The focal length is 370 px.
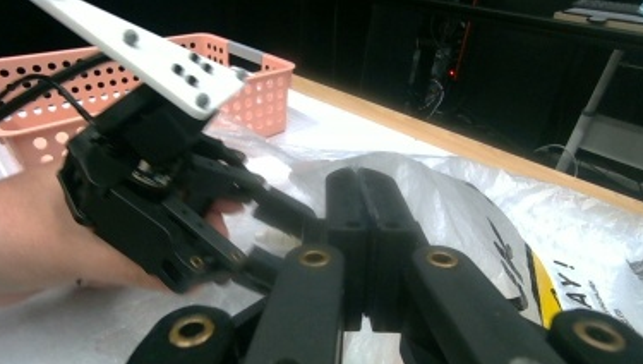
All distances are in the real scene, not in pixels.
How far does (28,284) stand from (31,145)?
0.14 metres

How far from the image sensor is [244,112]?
417 mm

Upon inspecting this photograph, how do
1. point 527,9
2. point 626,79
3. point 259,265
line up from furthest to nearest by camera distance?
1. point 527,9
2. point 626,79
3. point 259,265

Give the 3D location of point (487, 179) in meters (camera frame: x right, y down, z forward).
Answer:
(0.165, -0.002, 0.367)

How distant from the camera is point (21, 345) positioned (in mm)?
223

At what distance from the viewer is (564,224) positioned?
319mm

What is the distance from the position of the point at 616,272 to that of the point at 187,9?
1200 millimetres

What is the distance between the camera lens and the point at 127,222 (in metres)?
0.17

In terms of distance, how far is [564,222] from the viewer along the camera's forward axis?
31.9 cm

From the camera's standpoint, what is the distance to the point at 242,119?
0.42m

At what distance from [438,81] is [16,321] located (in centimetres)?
190.9

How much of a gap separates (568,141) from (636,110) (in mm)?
234

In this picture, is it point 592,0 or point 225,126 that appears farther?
point 592,0

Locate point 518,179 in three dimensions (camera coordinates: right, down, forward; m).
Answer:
(0.193, -0.002, 0.362)

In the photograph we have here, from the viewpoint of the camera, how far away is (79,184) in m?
0.17

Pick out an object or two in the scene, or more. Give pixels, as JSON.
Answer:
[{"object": "basket", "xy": [74, 93]}, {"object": "bag", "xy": [479, 206]}]

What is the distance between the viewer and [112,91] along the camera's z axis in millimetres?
501

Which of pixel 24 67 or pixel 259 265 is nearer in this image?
pixel 259 265
